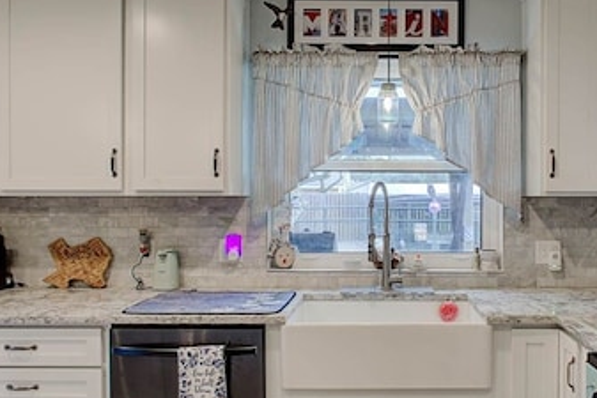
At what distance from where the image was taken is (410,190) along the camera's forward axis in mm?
2885

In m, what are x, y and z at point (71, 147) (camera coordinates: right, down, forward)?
(-1.00, -0.23, 2.71)

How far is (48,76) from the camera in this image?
2715 millimetres

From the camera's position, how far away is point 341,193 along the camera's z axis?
296cm

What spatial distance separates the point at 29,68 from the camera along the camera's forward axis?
8.94 ft

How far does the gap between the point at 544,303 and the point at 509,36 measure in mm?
1384

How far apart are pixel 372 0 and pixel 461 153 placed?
89 centimetres

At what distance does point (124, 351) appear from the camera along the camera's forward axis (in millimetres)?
2311

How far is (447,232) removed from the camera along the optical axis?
2.86 meters

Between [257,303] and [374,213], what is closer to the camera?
[257,303]

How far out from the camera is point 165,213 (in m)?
2.95

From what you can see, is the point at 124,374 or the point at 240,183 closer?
the point at 124,374

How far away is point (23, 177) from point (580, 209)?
8.72 ft

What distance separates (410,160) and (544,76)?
2.60 feet

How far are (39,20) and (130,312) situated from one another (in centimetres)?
140

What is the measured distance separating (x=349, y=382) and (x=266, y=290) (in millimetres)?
790

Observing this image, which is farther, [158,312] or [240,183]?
[240,183]

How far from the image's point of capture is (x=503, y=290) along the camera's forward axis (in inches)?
102

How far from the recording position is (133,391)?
2311mm

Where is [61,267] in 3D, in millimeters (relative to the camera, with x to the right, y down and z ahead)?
(-1164, 348, 3000)

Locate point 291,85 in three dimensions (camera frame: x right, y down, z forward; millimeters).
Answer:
(-22, -567, 2820)
